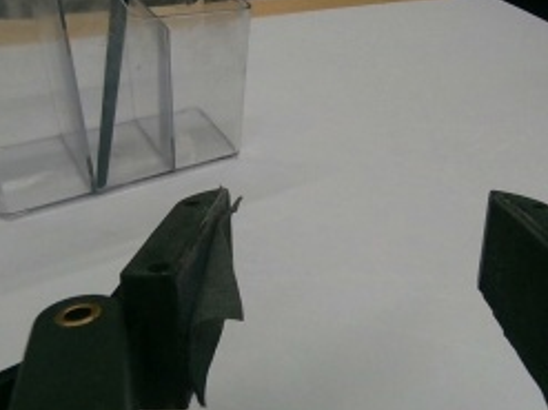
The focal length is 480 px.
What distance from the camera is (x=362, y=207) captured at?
0.860 feet

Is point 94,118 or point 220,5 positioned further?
point 220,5

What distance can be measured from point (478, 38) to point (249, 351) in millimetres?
432

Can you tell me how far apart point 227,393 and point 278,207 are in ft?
0.349

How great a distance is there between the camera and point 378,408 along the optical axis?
0.174 m

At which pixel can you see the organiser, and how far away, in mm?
[74, 72], 203 mm

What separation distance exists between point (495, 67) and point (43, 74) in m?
0.384

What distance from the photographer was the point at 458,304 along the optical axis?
0.216 metres

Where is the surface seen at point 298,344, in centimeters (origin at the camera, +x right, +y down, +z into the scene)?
(1.0, 5.6, 19.2)

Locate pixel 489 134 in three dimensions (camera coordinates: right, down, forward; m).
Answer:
(0.156, -0.051, 0.337)

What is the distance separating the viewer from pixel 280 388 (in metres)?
0.177

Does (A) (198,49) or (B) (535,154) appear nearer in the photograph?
(A) (198,49)

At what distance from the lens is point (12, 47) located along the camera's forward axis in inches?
7.31

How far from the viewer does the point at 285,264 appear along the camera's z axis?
22.4 cm

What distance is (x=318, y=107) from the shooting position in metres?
0.339

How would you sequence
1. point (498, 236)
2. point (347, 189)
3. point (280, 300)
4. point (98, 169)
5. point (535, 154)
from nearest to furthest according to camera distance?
point (498, 236) → point (280, 300) → point (98, 169) → point (347, 189) → point (535, 154)

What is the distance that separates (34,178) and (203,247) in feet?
0.584

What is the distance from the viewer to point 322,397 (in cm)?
17.5
